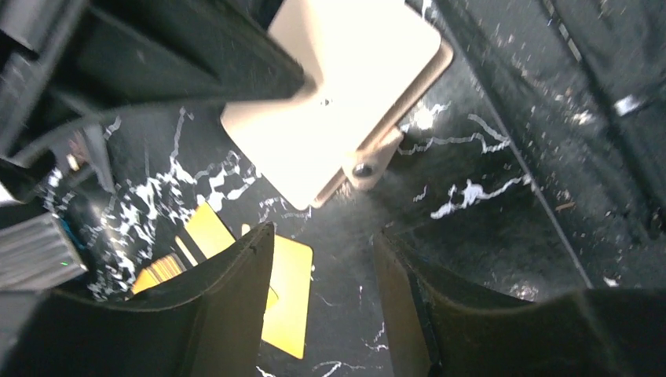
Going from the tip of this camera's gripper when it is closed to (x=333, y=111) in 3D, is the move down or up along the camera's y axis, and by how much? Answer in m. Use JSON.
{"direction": "up", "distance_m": 0.055}

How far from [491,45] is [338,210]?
0.11m

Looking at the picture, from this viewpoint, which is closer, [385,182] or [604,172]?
[604,172]

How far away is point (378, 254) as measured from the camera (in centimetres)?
13.3

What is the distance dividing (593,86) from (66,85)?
0.20 metres

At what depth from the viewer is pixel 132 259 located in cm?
30.1

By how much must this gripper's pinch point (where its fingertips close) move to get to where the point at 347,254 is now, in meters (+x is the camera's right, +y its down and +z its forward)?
(0.014, 0.018, 0.043)

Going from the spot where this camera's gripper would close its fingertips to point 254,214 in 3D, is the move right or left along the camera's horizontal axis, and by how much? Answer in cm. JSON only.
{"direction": "left", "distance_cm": 4.4}

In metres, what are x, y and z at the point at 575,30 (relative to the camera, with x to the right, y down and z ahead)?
(0.093, -0.060, 0.125)

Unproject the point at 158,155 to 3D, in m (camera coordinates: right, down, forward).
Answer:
(-0.125, -0.027, 0.250)

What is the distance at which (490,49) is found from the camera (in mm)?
142

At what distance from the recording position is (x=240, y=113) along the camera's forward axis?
18.9 centimetres

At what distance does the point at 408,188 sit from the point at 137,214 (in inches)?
9.00

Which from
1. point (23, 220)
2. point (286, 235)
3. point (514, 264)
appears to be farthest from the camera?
point (23, 220)

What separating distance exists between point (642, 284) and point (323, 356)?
0.558ft

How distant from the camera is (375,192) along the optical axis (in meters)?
0.17

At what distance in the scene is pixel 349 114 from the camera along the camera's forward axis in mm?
156

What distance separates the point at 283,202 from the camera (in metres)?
0.20

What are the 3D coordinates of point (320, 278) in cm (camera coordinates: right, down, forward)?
(-0.4, 5.2, 20.6)

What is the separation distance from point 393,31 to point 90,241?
341mm

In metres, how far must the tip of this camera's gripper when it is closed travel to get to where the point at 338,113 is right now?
0.06

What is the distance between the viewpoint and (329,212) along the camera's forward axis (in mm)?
191

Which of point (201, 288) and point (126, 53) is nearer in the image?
point (201, 288)

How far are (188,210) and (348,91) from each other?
0.515ft

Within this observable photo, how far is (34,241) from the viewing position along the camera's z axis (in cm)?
31.2

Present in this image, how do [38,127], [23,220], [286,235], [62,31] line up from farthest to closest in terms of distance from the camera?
[23,220], [286,235], [38,127], [62,31]

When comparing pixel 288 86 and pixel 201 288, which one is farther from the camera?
pixel 288 86
